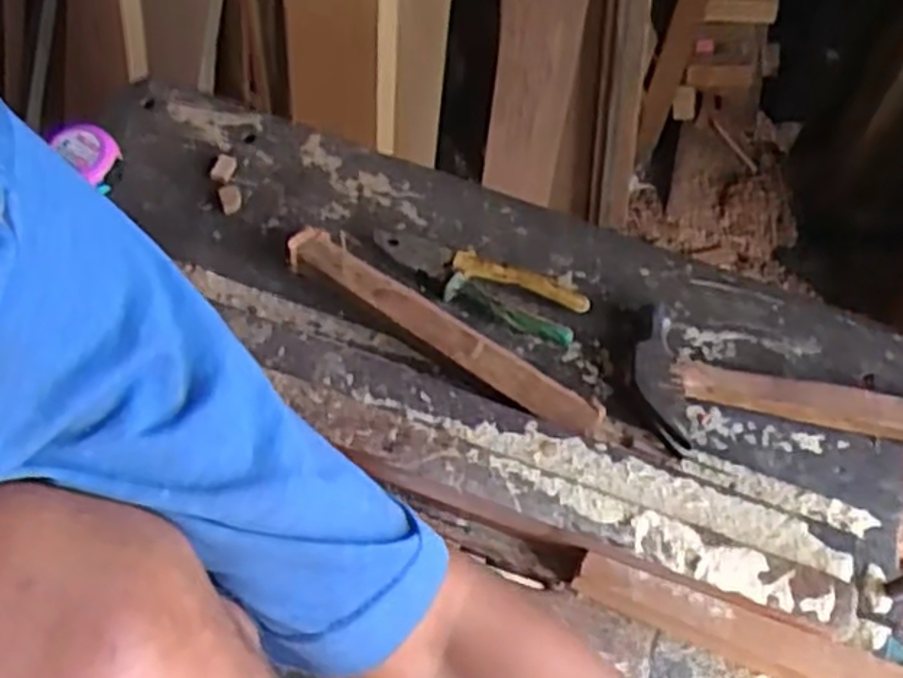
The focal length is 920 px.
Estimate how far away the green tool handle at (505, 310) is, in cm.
79.5
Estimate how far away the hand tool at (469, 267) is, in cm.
81.3
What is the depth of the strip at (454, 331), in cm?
76.9
